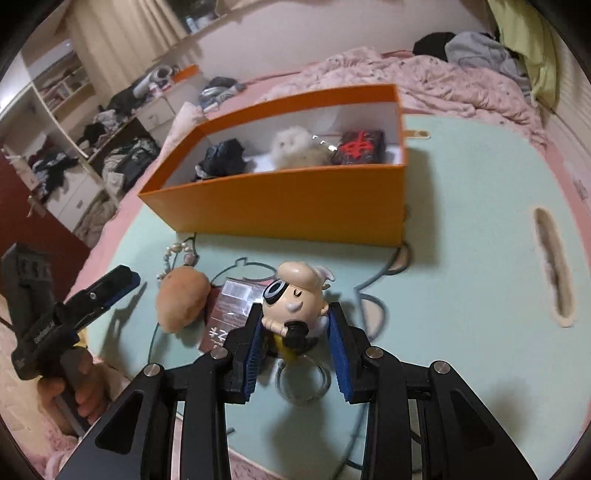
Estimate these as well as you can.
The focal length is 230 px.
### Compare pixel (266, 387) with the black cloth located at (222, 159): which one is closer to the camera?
pixel (266, 387)

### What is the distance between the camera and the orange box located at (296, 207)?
roughly 138 mm

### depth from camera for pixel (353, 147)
roughly 166 mm

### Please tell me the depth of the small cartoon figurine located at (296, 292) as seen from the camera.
roughly 103 mm

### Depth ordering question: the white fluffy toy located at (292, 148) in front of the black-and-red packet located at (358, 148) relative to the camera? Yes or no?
no

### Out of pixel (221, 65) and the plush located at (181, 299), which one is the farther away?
pixel (221, 65)

